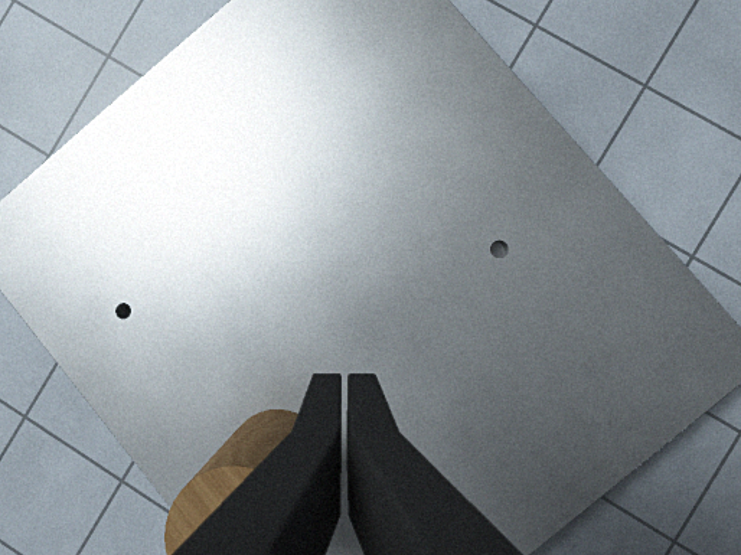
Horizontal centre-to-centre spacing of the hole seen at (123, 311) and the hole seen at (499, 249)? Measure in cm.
11.7 centimetres
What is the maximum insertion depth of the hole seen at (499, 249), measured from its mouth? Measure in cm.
0.8 centimetres
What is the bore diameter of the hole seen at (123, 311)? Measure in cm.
0.5 centimetres
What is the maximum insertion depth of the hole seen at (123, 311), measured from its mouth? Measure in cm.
0.7 centimetres
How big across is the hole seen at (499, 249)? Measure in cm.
0.5 centimetres
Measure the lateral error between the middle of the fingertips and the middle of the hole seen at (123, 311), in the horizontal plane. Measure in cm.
7.6 centimetres
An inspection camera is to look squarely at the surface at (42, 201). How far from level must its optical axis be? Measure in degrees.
90 degrees
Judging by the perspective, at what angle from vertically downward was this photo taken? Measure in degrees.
2 degrees
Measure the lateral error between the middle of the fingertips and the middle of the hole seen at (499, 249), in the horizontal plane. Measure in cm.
4.9 centimetres
